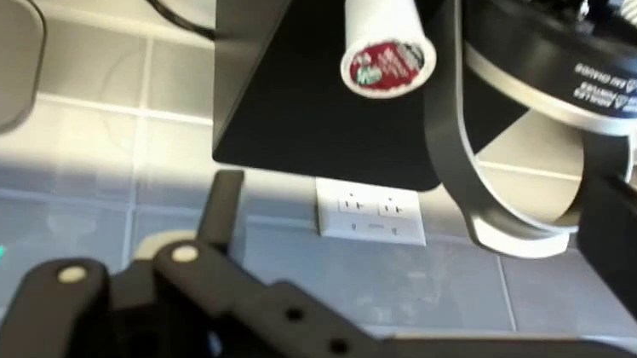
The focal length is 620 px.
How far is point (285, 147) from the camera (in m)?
0.453
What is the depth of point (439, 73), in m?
0.344
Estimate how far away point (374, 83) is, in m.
0.313
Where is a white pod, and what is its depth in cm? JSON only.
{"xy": [386, 33], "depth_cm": 29.2}
